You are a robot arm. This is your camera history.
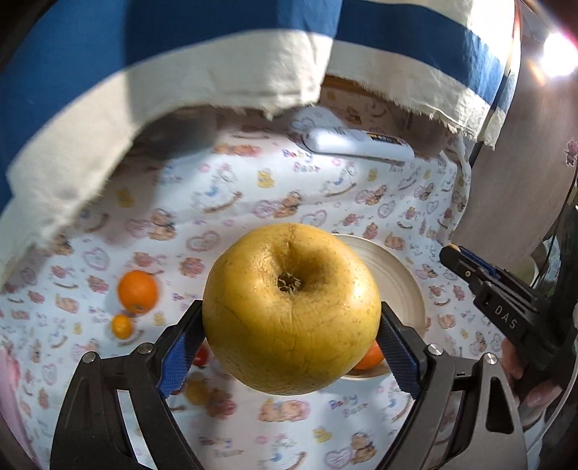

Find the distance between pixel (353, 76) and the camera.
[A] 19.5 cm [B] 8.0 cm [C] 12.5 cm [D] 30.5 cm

[A]

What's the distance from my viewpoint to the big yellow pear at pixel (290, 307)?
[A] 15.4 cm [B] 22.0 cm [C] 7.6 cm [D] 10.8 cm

[C]

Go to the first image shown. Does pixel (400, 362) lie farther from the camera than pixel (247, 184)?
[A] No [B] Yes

[A]

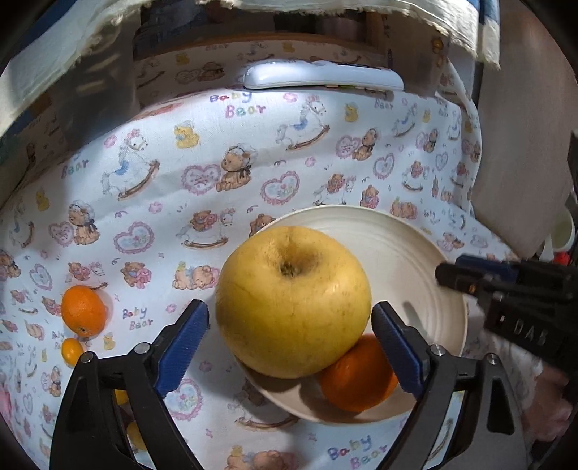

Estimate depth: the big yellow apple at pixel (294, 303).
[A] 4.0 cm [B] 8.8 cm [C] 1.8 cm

[B]

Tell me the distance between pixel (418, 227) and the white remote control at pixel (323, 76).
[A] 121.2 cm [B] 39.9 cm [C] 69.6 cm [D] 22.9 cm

[D]

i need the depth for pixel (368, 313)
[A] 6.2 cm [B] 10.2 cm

[B]

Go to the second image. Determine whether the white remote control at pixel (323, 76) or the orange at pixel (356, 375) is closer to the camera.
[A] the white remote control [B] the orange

[B]

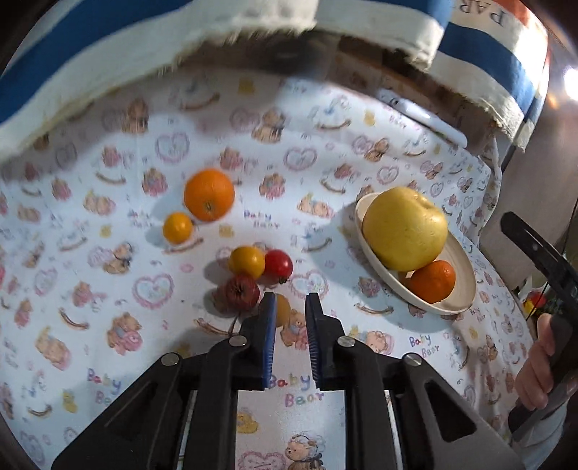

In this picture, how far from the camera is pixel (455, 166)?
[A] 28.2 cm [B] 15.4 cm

[A]

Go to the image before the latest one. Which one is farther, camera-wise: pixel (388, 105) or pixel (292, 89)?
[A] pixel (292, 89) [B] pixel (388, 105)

[B]

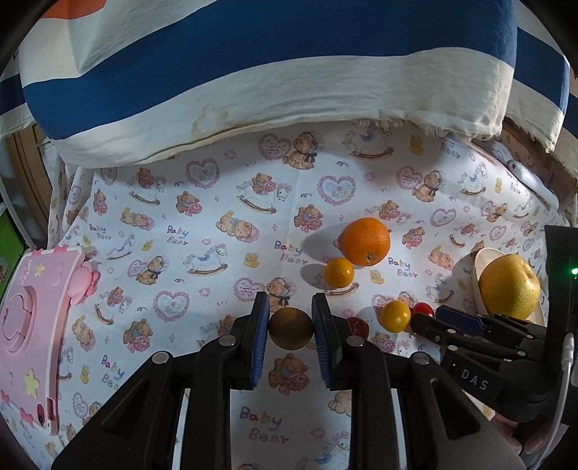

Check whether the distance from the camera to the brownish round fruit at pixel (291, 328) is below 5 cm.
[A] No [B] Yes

[A]

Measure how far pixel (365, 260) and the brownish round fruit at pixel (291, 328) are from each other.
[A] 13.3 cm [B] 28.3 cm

[A]

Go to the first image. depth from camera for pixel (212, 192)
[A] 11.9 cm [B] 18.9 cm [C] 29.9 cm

[B]

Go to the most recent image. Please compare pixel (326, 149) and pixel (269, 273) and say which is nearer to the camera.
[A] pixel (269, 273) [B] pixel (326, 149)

[B]

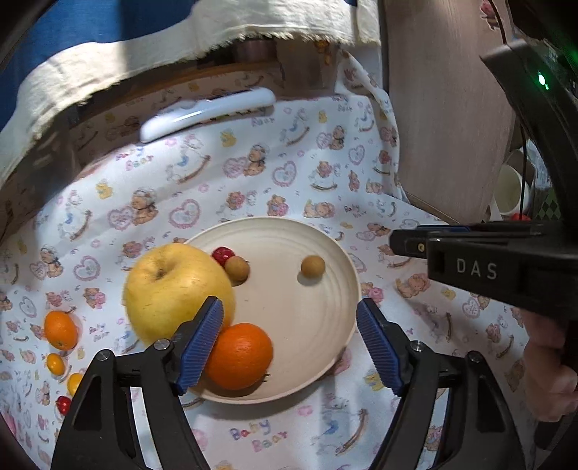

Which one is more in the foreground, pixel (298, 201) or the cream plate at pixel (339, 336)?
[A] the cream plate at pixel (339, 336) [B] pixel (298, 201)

[A]

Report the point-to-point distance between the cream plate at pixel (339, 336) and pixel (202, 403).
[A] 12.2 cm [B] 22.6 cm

[A]

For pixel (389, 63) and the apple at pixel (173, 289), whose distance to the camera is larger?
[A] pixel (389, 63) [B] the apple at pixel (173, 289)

[A]

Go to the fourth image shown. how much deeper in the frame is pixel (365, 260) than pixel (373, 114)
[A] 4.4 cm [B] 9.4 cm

[B]

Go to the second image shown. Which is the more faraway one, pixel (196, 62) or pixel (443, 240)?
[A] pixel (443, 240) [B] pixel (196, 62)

[A]

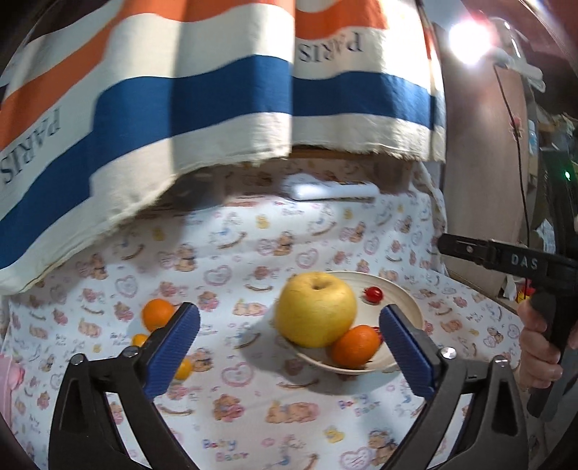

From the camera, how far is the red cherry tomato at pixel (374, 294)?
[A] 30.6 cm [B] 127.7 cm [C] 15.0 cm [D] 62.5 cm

[A]

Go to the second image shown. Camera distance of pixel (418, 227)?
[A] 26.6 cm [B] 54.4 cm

[A]

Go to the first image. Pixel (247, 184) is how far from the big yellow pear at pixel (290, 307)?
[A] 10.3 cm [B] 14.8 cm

[B]

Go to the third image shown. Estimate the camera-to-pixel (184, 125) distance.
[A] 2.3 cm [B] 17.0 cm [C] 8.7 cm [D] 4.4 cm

[B]

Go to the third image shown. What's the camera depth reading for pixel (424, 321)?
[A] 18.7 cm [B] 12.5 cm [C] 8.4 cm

[A]

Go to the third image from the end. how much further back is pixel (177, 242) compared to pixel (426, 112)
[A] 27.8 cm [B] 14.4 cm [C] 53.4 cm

[B]

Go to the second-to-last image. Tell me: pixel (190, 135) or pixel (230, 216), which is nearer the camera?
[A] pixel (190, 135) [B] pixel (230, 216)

[A]

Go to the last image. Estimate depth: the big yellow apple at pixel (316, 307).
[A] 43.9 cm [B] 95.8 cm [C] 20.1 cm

[C]

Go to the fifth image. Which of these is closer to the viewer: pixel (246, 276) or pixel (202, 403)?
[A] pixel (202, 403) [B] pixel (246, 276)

[A]

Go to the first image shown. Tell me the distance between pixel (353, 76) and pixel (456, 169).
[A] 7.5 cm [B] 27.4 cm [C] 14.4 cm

[B]

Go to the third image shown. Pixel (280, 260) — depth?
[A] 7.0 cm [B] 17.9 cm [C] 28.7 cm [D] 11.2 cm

[B]

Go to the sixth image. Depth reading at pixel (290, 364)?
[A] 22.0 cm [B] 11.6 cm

[A]

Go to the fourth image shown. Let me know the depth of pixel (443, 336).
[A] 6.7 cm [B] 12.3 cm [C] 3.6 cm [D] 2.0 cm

[B]

